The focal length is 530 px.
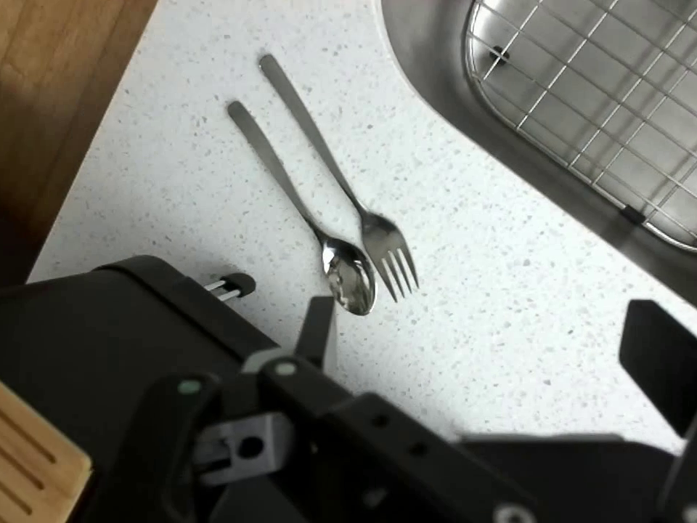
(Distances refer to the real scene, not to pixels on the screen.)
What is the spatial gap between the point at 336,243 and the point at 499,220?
10.5 cm

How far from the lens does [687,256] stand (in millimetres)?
479

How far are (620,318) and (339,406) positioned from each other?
0.860ft

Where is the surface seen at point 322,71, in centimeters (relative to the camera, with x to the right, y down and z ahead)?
(-1.6, -11.8, 33.3)

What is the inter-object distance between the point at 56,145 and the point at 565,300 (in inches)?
64.81

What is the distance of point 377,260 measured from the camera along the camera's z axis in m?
0.344

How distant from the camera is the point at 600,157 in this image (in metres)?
0.492

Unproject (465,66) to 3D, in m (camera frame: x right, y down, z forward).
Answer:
(0.114, -0.190, 0.513)

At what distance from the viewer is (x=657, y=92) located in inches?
18.54

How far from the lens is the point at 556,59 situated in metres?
0.489

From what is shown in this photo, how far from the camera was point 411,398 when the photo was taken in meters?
0.357

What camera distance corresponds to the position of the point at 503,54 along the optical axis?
0.500 metres

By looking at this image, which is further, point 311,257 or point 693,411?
point 311,257

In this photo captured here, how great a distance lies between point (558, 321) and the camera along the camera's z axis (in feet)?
1.034

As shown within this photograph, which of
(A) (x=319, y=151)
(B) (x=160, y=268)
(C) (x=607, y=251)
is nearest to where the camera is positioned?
(C) (x=607, y=251)

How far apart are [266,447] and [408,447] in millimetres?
43

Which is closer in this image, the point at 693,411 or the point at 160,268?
the point at 693,411

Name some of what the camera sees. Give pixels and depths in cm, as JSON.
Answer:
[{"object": "bottom grid", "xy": [637, 110], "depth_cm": 47.7}, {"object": "silver fork", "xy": [385, 239], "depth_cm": 33.9}, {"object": "silver spoon", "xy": [348, 280], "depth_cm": 35.3}]
